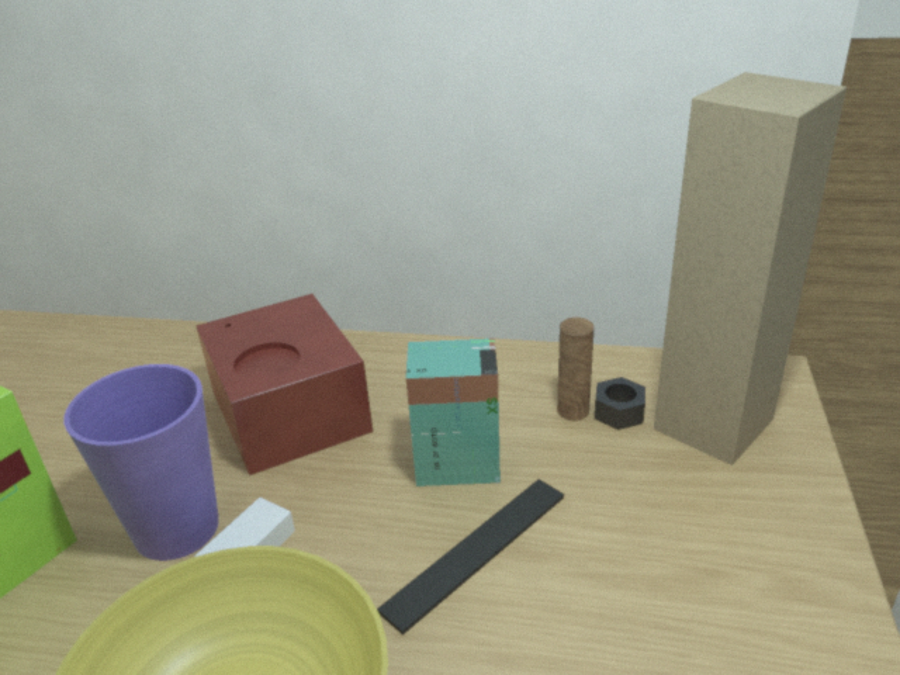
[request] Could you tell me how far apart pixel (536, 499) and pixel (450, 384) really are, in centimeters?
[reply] ~11 centimeters
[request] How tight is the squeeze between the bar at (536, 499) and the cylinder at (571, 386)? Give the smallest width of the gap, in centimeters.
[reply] ~8 centimeters
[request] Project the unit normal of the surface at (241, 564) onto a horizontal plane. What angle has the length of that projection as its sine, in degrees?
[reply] ~62 degrees
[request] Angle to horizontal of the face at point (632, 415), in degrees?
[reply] ~89 degrees
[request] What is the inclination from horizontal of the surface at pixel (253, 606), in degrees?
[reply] ~43 degrees
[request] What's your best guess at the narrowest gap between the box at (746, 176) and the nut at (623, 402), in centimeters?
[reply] ~1 centimeter
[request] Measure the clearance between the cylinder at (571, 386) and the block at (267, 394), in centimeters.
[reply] ~15 centimeters
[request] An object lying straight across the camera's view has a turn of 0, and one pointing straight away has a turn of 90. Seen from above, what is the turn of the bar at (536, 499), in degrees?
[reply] ~45 degrees
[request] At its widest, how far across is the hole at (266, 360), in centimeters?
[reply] ~5 centimeters
